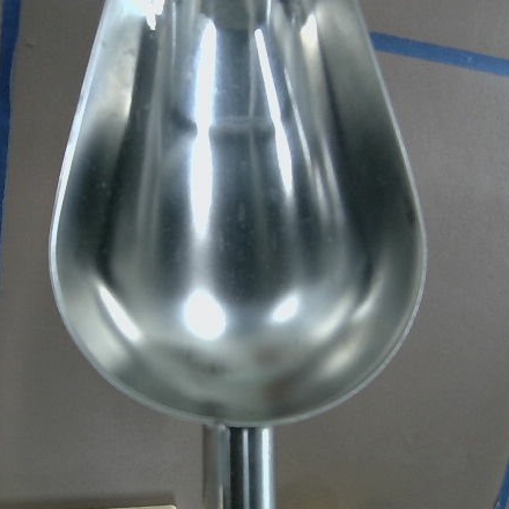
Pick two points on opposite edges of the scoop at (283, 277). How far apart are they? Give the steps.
Real size ≈ 9.4 cm
Endpoints: (51, 277), (423, 277)
Size in pixels = 423 - 51 = 372 px
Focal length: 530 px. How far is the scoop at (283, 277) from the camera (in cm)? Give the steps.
Depth = focal length · real size / size in pixels = 530 · 9.4 / 372 = 13.4 cm
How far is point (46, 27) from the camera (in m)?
0.302
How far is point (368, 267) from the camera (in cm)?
13.4
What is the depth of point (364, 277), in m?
0.132
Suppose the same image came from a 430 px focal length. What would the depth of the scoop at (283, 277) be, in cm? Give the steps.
Depth = focal length · real size / size in pixels = 430 · 9.4 / 372 = 10.9 cm
